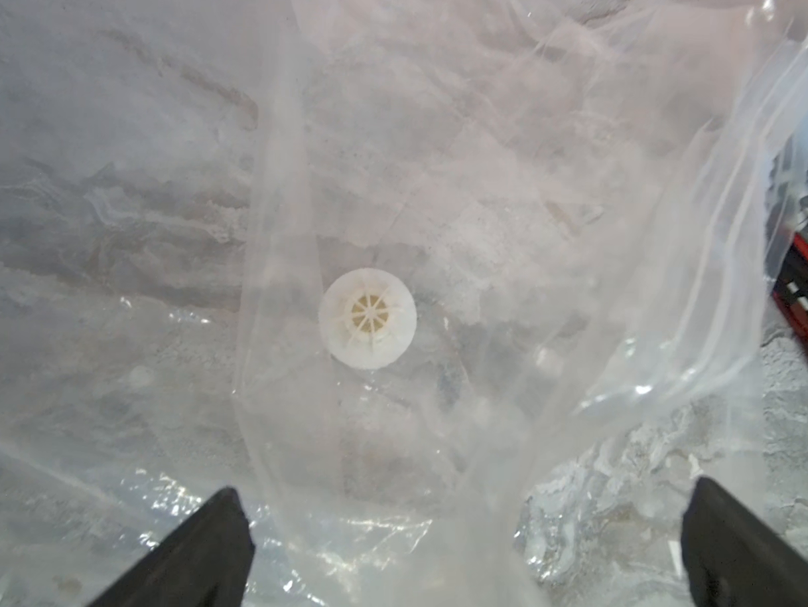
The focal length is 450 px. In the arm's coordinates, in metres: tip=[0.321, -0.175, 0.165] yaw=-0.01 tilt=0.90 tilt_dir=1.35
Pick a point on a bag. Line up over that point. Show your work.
Bag: pixel (458, 152)
Going straight down, the gripper lands at: (388, 472)
Offset right in the image ≈ 0.035 m
Offset up in the image ≈ 0.189 m
Image right, in the arm's axes = (cos(yaw), sin(yaw)) = (cos(-0.01), sin(-0.01)) = (1.000, -0.010)
Image up, in the arm's axes = (-sin(yaw), cos(yaw)) = (0.010, 1.000)
Move = offset right · image right + offset up · image up = 0.035 · (1.000, -0.010) + 0.189 · (0.010, 1.000) = (0.037, 0.189) m
Target = tip + move = (0.321, -0.175) + (0.037, 0.189) = (0.358, 0.014) m
Distance to move = √(0.037² + 0.189²) = 0.193 m
Lined up already (within 0.02 m)? 0.193 ≥ 0.02, so no
